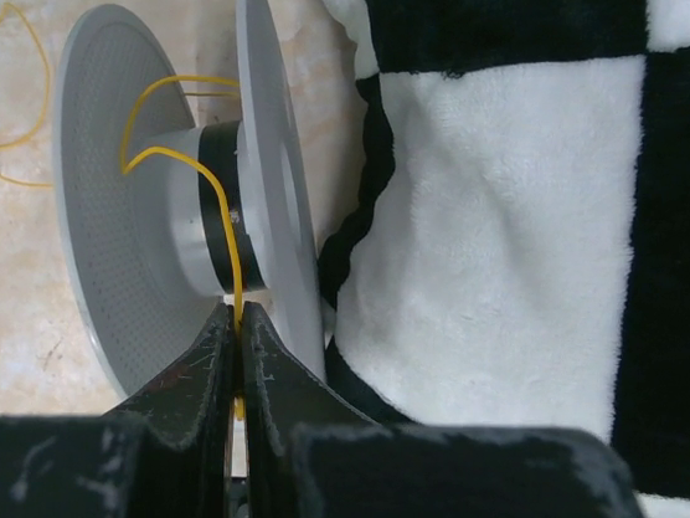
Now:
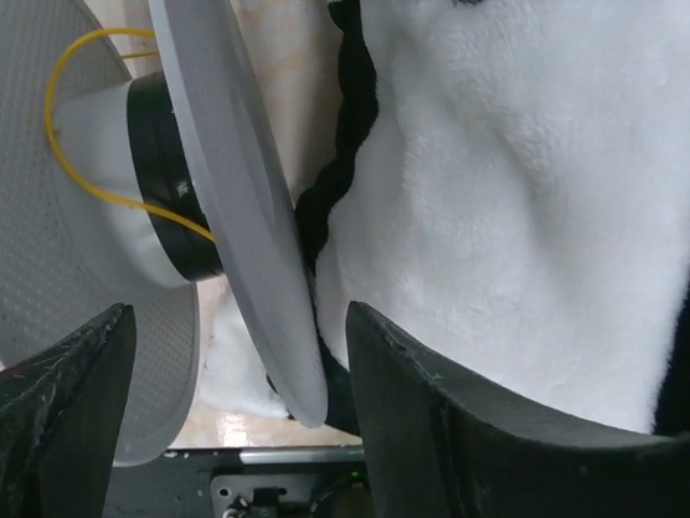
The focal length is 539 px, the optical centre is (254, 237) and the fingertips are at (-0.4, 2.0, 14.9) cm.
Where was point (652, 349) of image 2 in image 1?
[604, 346]
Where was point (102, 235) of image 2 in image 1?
[165, 250]
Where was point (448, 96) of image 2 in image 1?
[443, 147]
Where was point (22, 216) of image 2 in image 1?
[114, 223]
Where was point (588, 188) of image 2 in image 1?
[545, 213]
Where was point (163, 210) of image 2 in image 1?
[218, 231]
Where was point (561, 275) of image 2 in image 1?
[531, 285]
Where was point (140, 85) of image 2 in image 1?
[206, 134]
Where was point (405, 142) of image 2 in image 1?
[412, 185]
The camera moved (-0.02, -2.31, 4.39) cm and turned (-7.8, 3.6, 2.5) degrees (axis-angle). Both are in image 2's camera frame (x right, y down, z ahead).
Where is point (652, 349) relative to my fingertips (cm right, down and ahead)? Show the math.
Match in image 1: (604, 346)
Lens distortion: small
Corrected for the turn = (604, 346) rotated by (7.8, -3.6, -2.5) degrees = (555, 255)
Parallax in x = 555 − 652 = -97 px
Pixels from centre = 555 − 254 = 301 px
Depth = (focal length × move right − pixels from centre × move ahead) / parallax = (539 × (-0.02) − 301 × 4.39) / (-97) = (-10.78 − 1321.39) / (-97) = -1332.17 / (-97) = 13.7 cm
Right of the camera ≈ 10.3 cm
Down from the camera ≈ 2.9 cm
From the fingertips = (right, down, depth) − fingertips = (10.3, 2.9, 13.7) − (-0.4, 2.0, 14.9) = (10.7, 0.9, -1.2) cm
If I closed now, would that point be between the fingertips? no
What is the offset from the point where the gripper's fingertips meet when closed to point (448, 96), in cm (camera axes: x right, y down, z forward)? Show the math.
Match in image 1: (443, 147)
Lens distortion: small
Corrected for the turn = (443, 147) rotated by (7.8, -3.6, -2.5) degrees = (406, 64)
Parallax in x = 406 − 448 = -42 px
Pixels from centre = 406 − 254 = 152 px
Depth = (focal length × move right − pixels from centre × move ahead) / parallax = (539 × (-0.02) − 152 × 4.39) / (-42) = (-10.78 − 667.28) / (-42) = -678.06 / (-42) = 16.1 cm
Right of the camera = (x − centre x) × depth / focal length = (448 − 254) × 16.1 / 539 = 5.8 cm
Down from the camera = (y − centre y) × depth / focal length = (96 − 237) × 16.1 / 539 = -4.2 cm
From the fingertips = (right, down, depth) − fingertips = (5.8, -4.2, 16.1) − (-0.4, 2.0, 14.9) = (6.2, -6.2, 1.2) cm
If I closed now, would that point be between the fingertips? no
